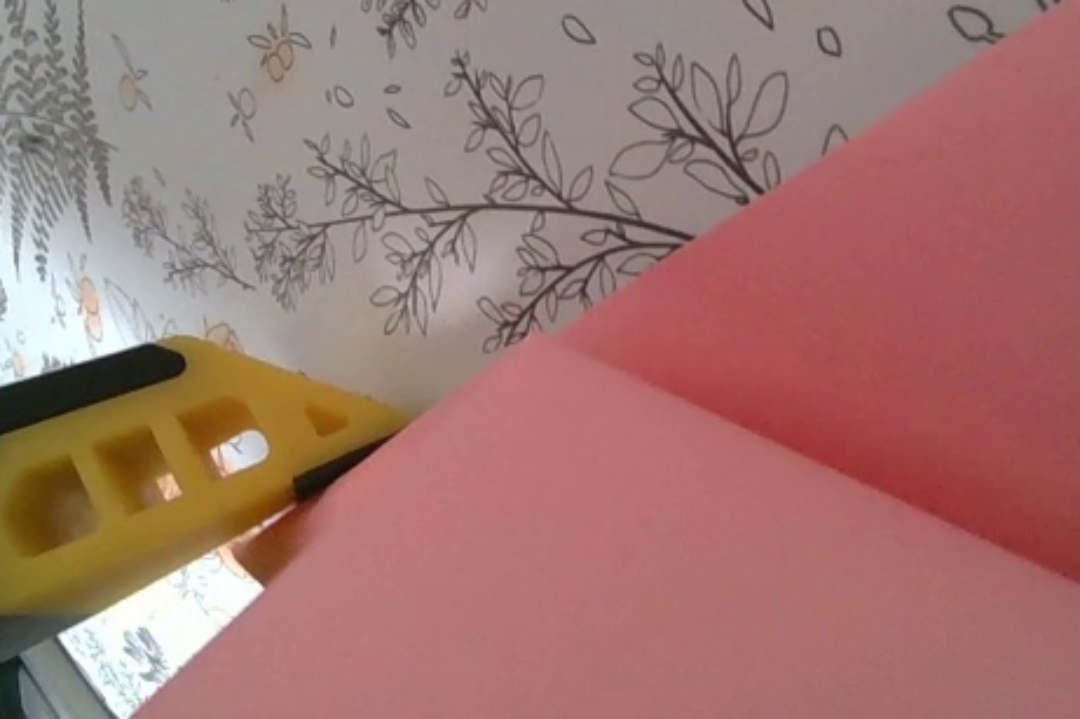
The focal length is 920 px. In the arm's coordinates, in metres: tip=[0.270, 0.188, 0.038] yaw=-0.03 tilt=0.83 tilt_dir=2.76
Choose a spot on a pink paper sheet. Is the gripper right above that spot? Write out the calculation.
Pink paper sheet: at (811, 628)
Spot straight below the gripper: (676, 496)
Error right in the image ≈ 0.039 m
Error up in the image ≈ 0.020 m (measured in the arm's xy plane; from this camera angle, the point appears below the landing spot)
Image right, in the arm's axes = (cos(yaw), sin(yaw)) = (cos(-0.03), sin(-0.03)) = (1.000, -0.030)
Image up, in the arm's axes = (-sin(yaw), cos(yaw)) = (0.030, 1.000)
Move = error right × image right + error up × image up = 0.039 × (1.000, -0.030) + 0.020 × (0.030, 1.000) = (0.040, 0.019) m
Goal = tip + move = (0.270, 0.188) + (0.040, 0.019) = (0.310, 0.207) m
Distance to move = √(0.040² + 0.019²) = 0.044 m
Lined up (within 0.02 m)? 0.044 ≥ 0.02, so no
